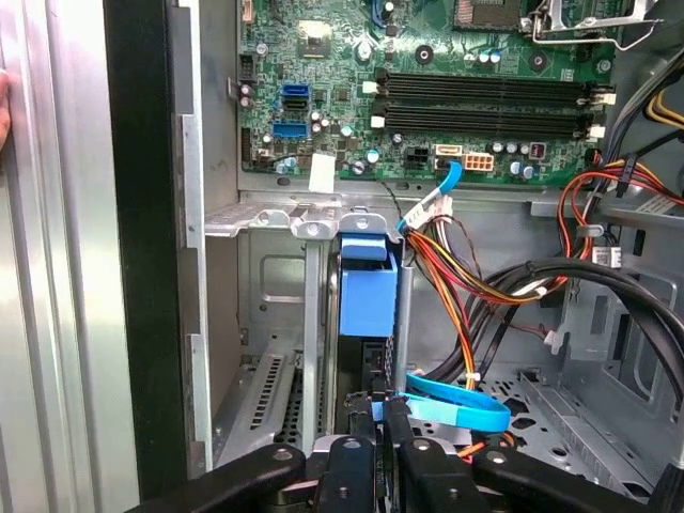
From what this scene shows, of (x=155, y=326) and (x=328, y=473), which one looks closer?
(x=328, y=473)

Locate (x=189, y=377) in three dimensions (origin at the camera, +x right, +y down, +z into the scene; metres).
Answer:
(-0.057, 0.044, 0.159)

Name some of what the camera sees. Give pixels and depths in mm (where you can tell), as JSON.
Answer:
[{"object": "blue flat cable", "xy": [454, 405]}, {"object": "disk", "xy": [369, 304], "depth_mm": 165}]

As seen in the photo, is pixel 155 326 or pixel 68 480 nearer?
pixel 155 326

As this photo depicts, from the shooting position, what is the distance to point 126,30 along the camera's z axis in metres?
0.129

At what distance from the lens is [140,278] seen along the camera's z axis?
0.477ft

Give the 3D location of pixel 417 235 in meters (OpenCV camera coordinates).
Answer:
(0.051, -0.018, 0.288)

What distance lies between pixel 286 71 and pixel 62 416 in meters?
0.330

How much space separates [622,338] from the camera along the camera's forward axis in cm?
32.3

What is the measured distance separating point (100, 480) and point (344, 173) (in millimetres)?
336

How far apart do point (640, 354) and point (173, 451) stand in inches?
12.58

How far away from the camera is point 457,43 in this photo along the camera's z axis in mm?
278

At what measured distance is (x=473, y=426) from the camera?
0.541 feet

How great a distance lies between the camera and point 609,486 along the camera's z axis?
22.0 cm

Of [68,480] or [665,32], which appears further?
[68,480]

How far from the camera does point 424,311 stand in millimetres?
332

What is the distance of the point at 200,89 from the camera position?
140 millimetres

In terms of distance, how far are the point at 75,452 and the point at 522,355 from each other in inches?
15.10
